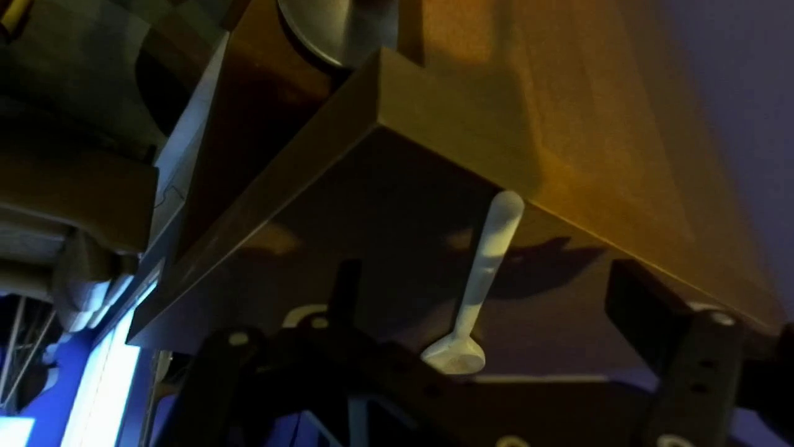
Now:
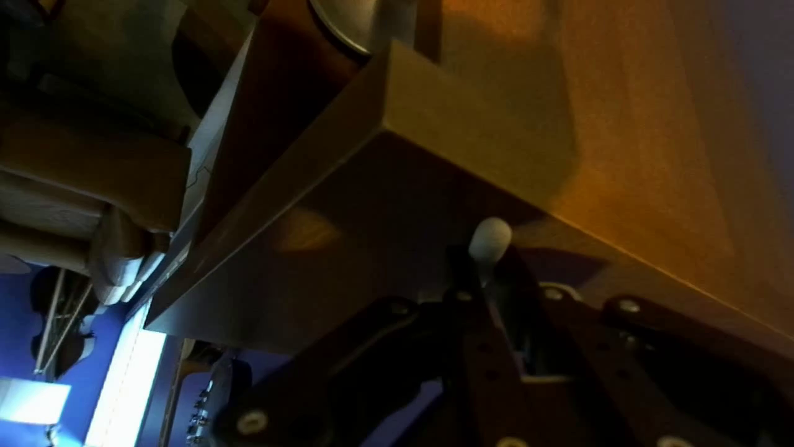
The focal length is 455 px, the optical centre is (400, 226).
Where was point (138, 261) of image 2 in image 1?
[105, 284]
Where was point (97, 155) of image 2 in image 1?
[59, 177]
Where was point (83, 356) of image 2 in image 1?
[47, 387]
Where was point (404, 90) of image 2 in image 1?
[395, 90]
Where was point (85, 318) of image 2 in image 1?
[49, 347]
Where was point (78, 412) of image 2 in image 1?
[43, 445]
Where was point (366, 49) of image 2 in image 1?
[340, 62]
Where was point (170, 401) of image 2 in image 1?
[145, 427]
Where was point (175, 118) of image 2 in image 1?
[140, 138]
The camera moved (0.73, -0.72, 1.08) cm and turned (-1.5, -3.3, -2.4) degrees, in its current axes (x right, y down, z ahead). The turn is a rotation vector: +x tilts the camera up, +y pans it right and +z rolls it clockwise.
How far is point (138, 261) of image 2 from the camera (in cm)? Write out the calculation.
In image 1: (105, 284)
Lens distortion: small
With the camera's turn undone = (105, 284) rotated by (1.5, 3.3, 2.4) degrees = (140, 259)
Disparity in x = 140 - 138 = 2 px, too small to triangulate
Depth ~ 237.7 cm
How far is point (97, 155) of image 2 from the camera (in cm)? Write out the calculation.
In image 1: (59, 177)
Lens distortion: small
With the camera's turn undone = (59, 177) rotated by (1.5, 3.3, 2.4) degrees = (100, 154)
Disparity in x = 100 - 97 = 3 px, too small to triangulate
Depth ~ 218.7 cm
